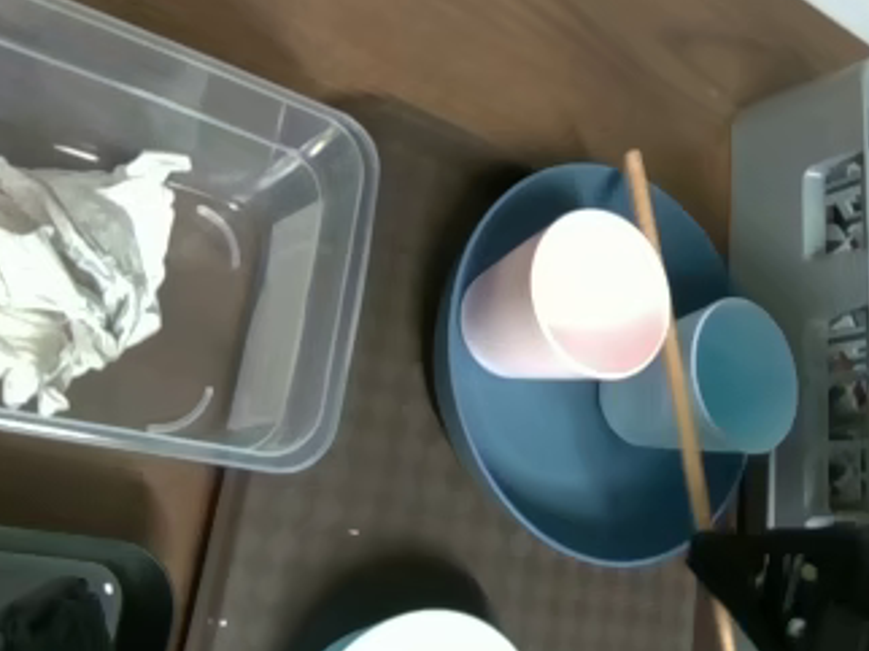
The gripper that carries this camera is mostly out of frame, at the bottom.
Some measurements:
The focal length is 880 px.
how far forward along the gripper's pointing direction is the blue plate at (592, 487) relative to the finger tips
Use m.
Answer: 0.31 meters
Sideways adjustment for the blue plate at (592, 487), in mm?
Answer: Right 52 millimeters
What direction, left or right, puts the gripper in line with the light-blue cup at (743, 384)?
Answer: Right
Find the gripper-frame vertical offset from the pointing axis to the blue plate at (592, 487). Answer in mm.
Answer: Down 219 millimeters
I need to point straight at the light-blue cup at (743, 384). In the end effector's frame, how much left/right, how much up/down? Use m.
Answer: Right 0.13 meters, down 0.16 meters
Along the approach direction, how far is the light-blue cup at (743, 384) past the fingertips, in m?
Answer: 0.32 meters
